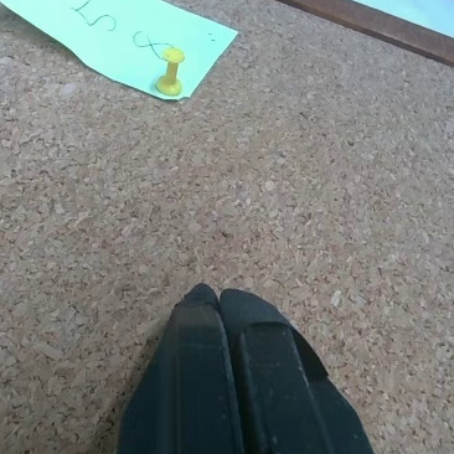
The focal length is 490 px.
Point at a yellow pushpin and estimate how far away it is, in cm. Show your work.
Position in the image: (169, 84)
Endpoints: (168, 95), (172, 48)
Size in the image = sqrt((172 - 168)^2 + (95 - 48)^2) = 47 px
Physical size ≈ 1.3 cm
Depth = focal length * physical size / size in the image = 490 * 1.3 / 47 = 13.6 cm
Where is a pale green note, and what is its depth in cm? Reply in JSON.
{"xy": [117, 26], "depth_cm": 15.9}
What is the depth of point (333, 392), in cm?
6.9
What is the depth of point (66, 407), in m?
0.090
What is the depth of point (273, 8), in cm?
18.7
